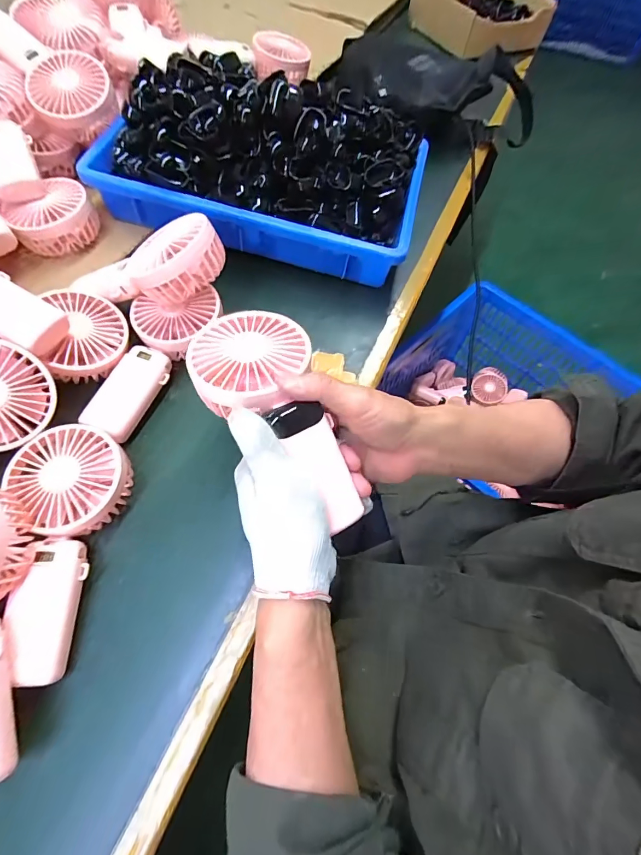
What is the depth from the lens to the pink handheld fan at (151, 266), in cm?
37.0
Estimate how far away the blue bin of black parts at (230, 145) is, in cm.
45.5
